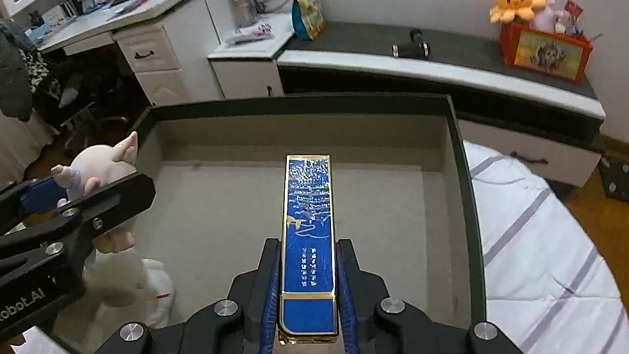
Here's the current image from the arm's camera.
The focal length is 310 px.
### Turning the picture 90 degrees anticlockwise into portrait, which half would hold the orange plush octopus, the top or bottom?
top

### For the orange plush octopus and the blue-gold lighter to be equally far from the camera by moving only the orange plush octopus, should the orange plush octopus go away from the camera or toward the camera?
toward the camera

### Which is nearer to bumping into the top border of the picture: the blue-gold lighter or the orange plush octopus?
the orange plush octopus

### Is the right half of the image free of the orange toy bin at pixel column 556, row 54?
no

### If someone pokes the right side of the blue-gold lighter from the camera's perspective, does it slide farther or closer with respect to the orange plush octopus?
farther

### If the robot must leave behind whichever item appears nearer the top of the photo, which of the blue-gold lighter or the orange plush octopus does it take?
the blue-gold lighter

